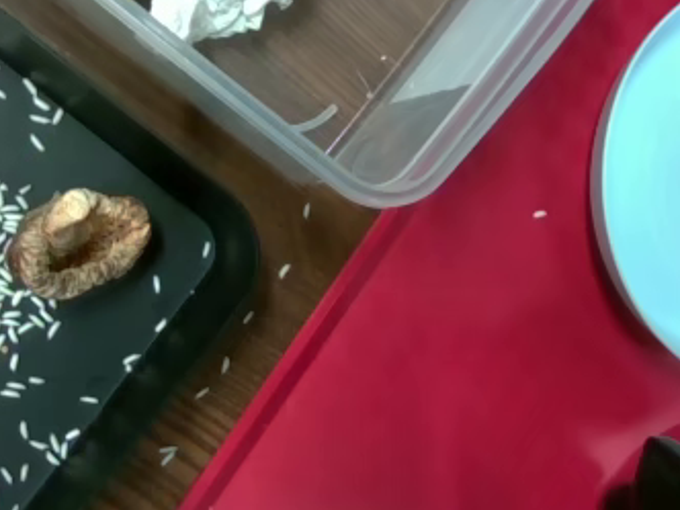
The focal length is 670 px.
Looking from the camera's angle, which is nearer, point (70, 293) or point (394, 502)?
point (70, 293)

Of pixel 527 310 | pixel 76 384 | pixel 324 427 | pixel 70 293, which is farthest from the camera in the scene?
pixel 527 310

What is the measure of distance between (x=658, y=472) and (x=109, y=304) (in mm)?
197

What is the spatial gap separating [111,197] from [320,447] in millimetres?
127

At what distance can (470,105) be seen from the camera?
0.584 feet

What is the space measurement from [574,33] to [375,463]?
0.202 meters

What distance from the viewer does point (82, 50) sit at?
0.772ft

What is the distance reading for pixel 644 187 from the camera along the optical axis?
0.302 m

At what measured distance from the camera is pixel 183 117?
24.7cm

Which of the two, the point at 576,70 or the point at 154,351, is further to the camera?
the point at 576,70

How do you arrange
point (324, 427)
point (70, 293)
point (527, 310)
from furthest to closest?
point (527, 310)
point (324, 427)
point (70, 293)

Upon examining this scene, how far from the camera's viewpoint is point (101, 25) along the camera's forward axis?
0.233 m

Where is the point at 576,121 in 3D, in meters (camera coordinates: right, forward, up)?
(0.103, 0.292, 0.058)

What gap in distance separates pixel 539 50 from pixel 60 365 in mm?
191

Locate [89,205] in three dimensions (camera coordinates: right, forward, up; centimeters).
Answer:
(-8.0, 20.8, 1.6)

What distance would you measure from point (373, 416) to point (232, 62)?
15.1cm

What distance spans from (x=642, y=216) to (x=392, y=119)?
14.4 centimetres

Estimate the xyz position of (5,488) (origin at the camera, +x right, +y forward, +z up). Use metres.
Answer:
(-0.120, 0.233, -0.083)

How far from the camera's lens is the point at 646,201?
0.994ft

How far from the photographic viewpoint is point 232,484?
256 millimetres

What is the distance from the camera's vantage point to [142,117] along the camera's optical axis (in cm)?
24.3

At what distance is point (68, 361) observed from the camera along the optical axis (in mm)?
238

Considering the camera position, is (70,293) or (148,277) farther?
(148,277)
